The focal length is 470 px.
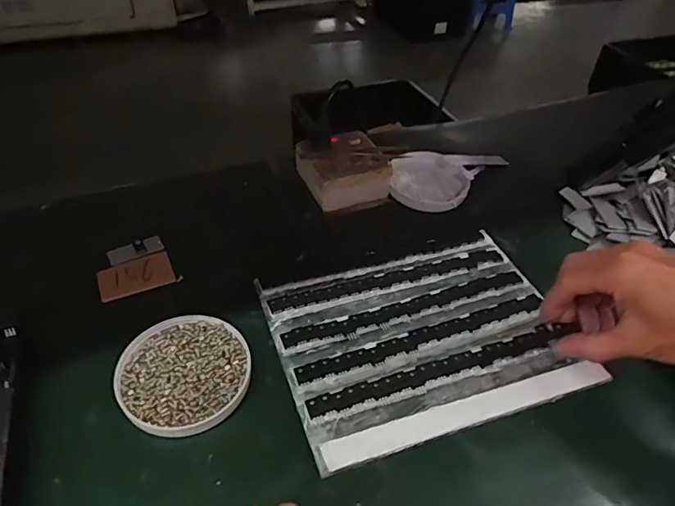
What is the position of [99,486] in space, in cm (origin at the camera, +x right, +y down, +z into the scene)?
(-15.6, 15.4, 31.2)

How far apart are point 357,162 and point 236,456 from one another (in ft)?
1.09

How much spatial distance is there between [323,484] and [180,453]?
10.1 cm

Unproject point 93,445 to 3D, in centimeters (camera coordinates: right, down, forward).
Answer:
(-17.0, 13.4, 33.2)

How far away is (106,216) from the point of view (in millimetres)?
692

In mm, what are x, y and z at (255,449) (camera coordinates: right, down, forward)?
(-58, 139, 335)

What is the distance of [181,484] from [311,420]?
0.10 m

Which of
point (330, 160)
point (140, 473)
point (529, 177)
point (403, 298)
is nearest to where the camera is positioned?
point (140, 473)

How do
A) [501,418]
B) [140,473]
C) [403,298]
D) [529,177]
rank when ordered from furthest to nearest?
[529,177] > [403,298] > [501,418] > [140,473]

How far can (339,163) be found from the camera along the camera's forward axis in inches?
20.91

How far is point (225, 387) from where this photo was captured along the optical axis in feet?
1.18

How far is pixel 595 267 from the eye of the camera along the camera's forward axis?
0.33 m

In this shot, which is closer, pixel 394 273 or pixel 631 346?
pixel 631 346

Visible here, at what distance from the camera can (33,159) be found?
5.783ft

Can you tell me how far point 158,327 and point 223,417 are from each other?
0.10m

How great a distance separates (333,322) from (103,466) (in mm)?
196

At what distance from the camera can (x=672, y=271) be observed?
301 millimetres

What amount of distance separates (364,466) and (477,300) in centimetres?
18.3

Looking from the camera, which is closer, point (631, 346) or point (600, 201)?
point (631, 346)

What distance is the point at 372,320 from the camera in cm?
40.8

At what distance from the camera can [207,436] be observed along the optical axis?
1.106 feet

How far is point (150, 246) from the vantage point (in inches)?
18.80

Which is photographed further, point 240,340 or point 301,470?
point 240,340
